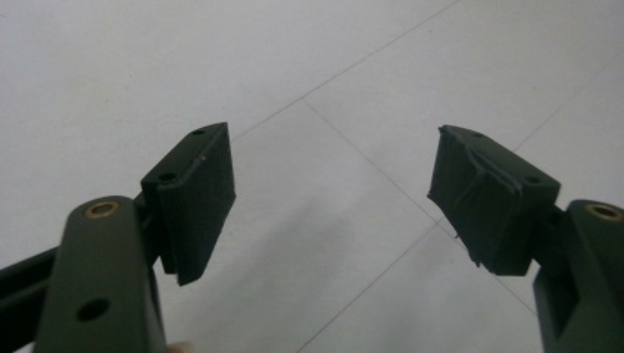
The point at (209,34) is at a depth of 198 mm.
The real-world distance between the point at (268,205) and the point at (209,34) is approximately 125 mm.
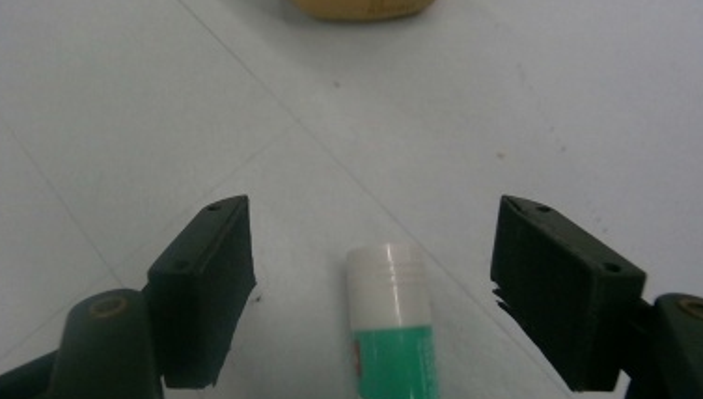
The point at (138,280) is at a depth of 148 mm.
The real-world distance between the point at (396,71) and the point at (515,135) is approximately 56 mm.
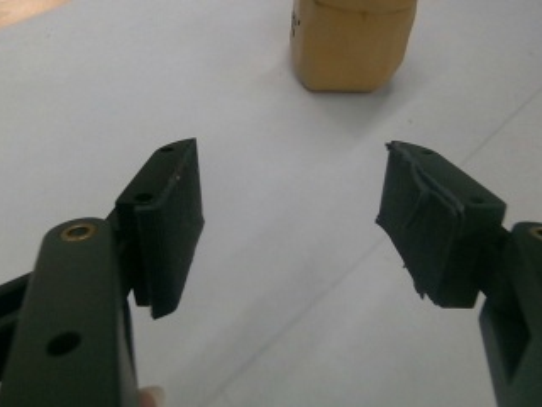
The point at (381,336) is at a depth of 157 mm.
The real-world distance between the point at (288,262) and the point at (473,236) is approximately 103 mm.
